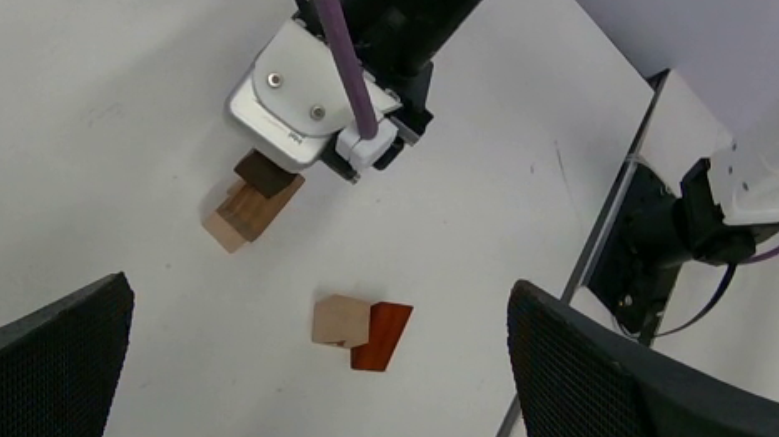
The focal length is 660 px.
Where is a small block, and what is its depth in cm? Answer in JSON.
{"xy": [389, 317], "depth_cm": 46.8}
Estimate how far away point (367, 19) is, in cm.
30.1
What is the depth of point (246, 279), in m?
0.459
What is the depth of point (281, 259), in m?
0.477
